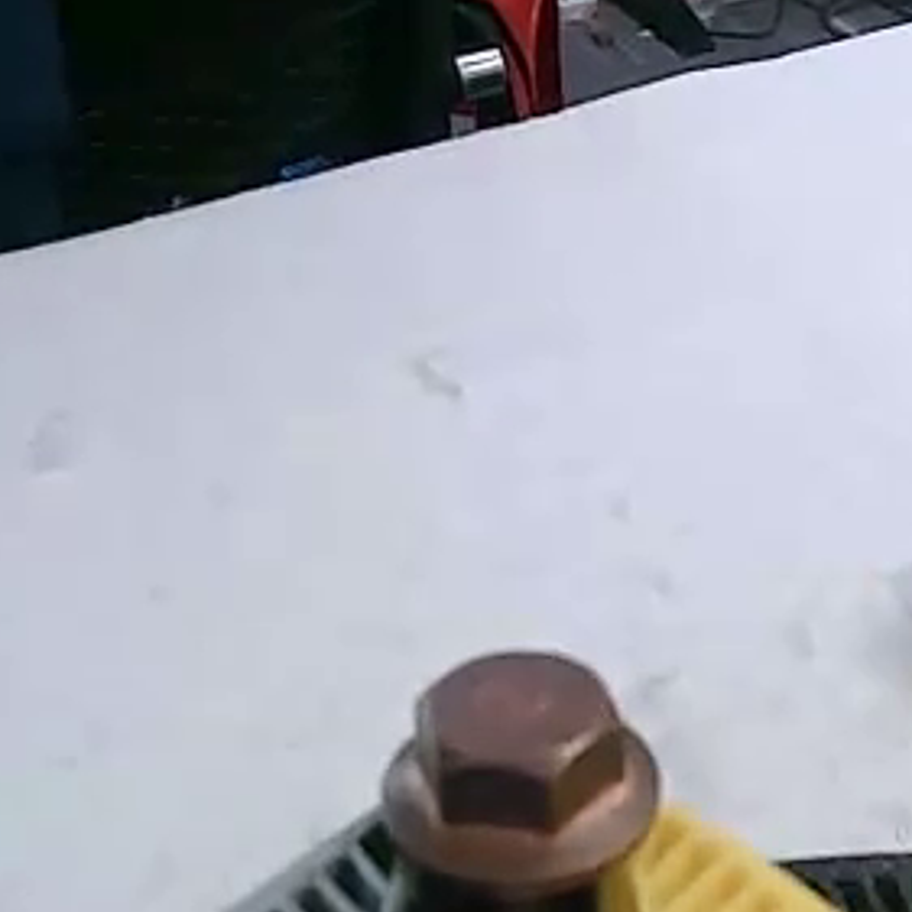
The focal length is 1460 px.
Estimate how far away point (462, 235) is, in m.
0.489
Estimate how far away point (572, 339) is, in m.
0.453
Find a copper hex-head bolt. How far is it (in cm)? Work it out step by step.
Location: (520, 787)
Edge pixels: (418, 727), (645, 830)
Apparent span = √((645 - 418)² + (830 - 727)²) = 249 px
Real span ≈ 1.9 cm
Depth = focal length · real span / apparent span = 1460 · 1.9 / 249 = 11.1 cm
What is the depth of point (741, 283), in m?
0.473
